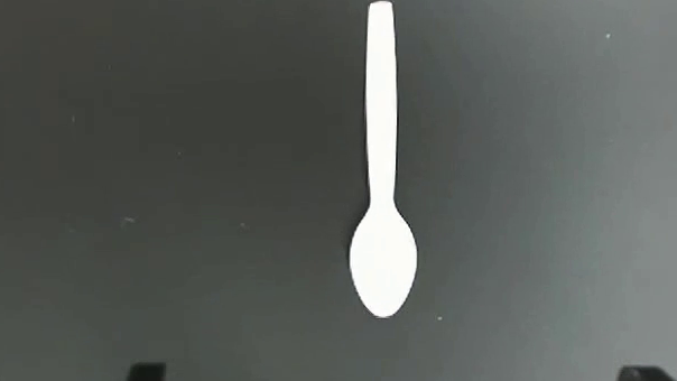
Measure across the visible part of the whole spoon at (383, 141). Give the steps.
Physical span ≈ 15.1 cm
Endpoints: (383, 1), (383, 317)
Span in pixels = 317 - 1 = 316 px
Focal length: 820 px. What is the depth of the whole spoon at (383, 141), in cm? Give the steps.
Distance = focal length * physical span / span in pixels = 820 * 15.1 / 316 = 39.2 cm
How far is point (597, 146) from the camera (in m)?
0.37
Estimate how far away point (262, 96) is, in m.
0.39
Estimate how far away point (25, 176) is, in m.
0.44
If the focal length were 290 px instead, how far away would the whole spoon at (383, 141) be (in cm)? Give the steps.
Distance = focal length * physical span / span in pixels = 290 * 15.1 / 316 = 13.9 cm
